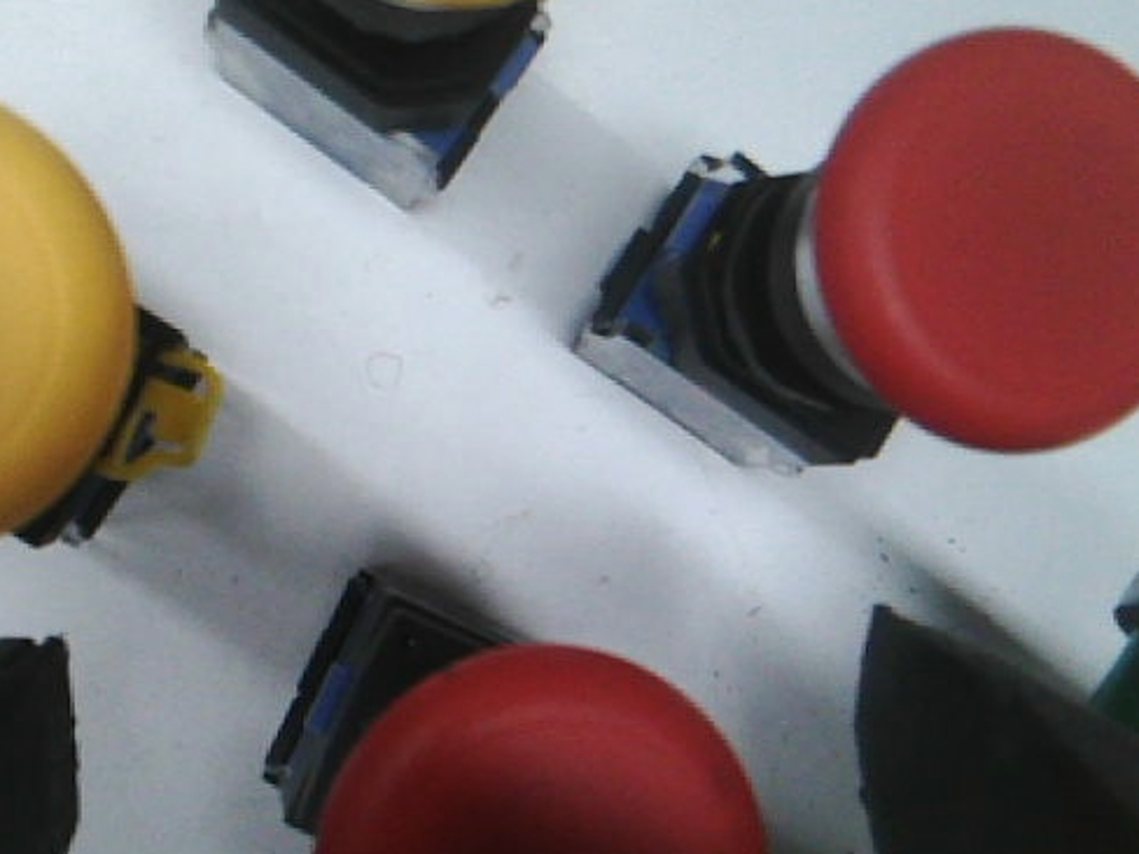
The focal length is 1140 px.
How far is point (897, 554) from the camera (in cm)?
18.0
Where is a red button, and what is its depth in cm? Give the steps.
Location: (1014, 239)
Endpoints: (1011, 29), (1011, 449)
Span in pixels = 449 - 29 = 420 px
Physical span ~ 3.8 cm
Depth = focal length * physical span / span in pixels = 1140 * 3.8 / 420 = 10.3 cm
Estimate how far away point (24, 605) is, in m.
0.156
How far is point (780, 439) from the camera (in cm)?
15.0
